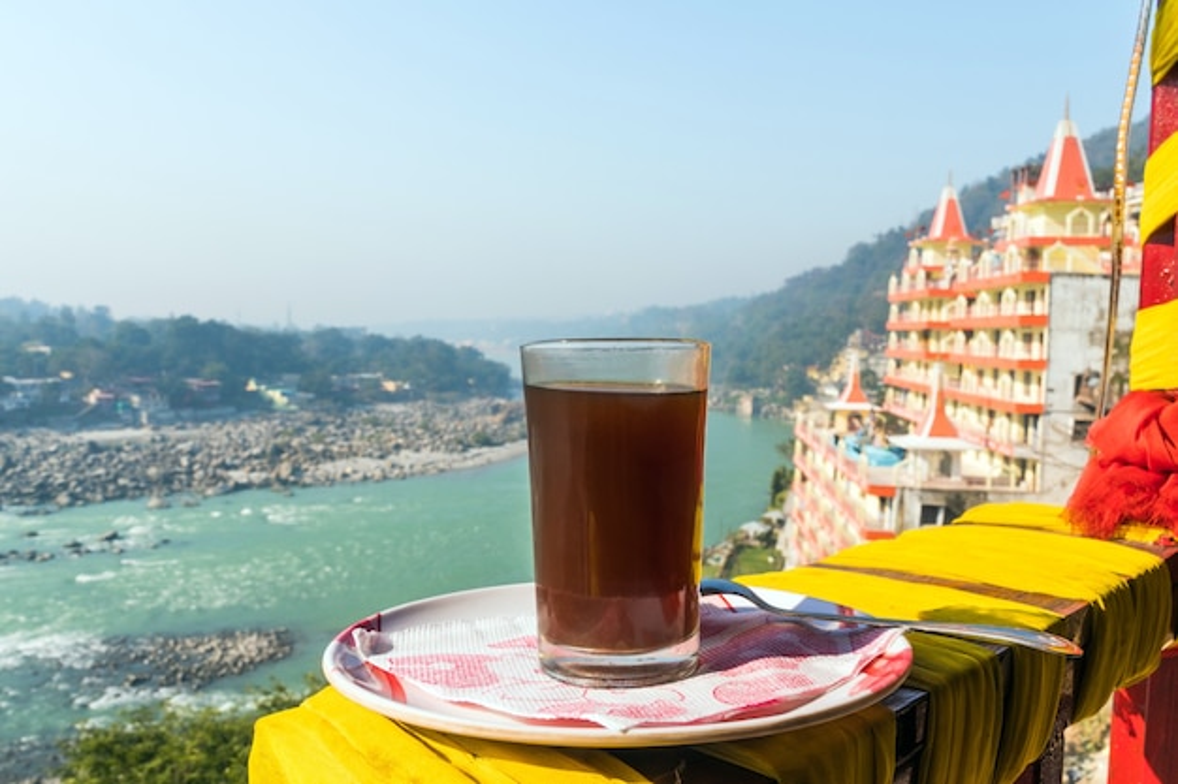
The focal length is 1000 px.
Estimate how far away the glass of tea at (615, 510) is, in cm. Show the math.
Edges: (615, 340), (615, 685)
True size: about 13.9 cm
Size in the image = 685 - 340 = 345 px
Distance = focal length * true size / size in the image = 1000 * 13.9 / 345 = 40.3 cm
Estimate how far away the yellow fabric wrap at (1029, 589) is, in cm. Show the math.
Edges: (843, 549), (1150, 672)
True size: about 21.6 cm
Size in the image = sqrt((1150 - 843)^2 + (672 - 549)^2) = 331 px
Distance = focal length * true size / size in the image = 1000 * 21.6 / 331 = 65.3 cm
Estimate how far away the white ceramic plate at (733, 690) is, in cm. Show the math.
Edges: (326, 646), (897, 686)
True size: about 18.2 cm
Size in the image = sqrt((897 - 326)^2 + (686 - 646)^2) = 572 px
Distance = focal length * true size / size in the image = 1000 * 18.2 / 572 = 31.8 cm
